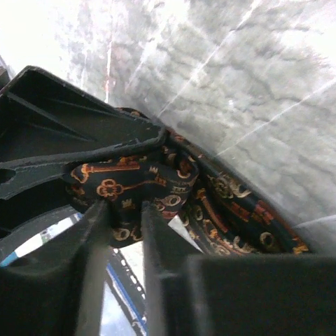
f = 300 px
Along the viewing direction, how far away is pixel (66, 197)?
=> Somewhere near 0.146 m.
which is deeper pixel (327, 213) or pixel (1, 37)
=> Pixel (1, 37) is the farther one.
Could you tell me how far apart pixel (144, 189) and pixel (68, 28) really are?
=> About 0.162 m, straight-line.
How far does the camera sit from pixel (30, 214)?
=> About 0.153 m from the camera.
